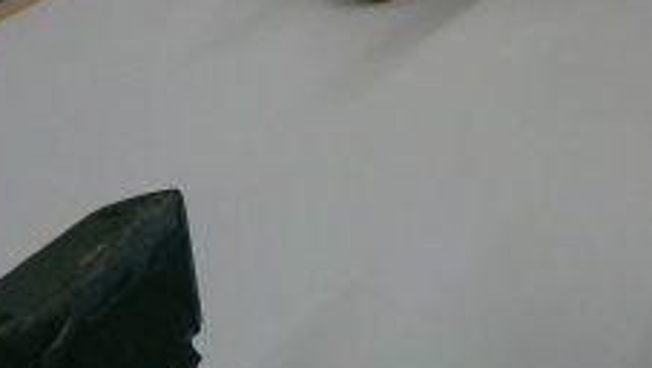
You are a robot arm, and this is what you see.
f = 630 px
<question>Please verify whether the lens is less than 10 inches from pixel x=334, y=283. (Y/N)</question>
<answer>Y</answer>
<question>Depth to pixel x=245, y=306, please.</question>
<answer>177 millimetres</answer>
